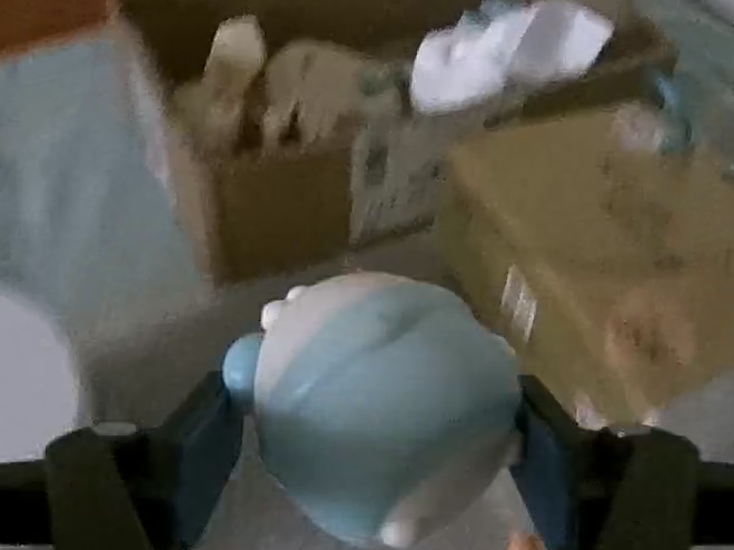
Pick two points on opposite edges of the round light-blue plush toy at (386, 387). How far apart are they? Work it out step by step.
Physical size: about 4.0 cm
Edges: (285, 489), (467, 307)
Size in pixels = sqrt((467 - 285)^2 + (489 - 307)^2) = 257 px
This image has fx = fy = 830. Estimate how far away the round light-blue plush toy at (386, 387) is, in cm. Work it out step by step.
Depth = focal length * physical size / size in pixels = 830 * 4.0 / 257 = 12.9 cm
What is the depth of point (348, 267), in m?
0.332
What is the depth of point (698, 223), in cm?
27.0
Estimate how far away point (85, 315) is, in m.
0.307
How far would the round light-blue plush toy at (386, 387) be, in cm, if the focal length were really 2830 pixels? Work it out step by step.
Depth = focal length * physical size / size in pixels = 2830 * 4.0 / 257 = 44.0 cm
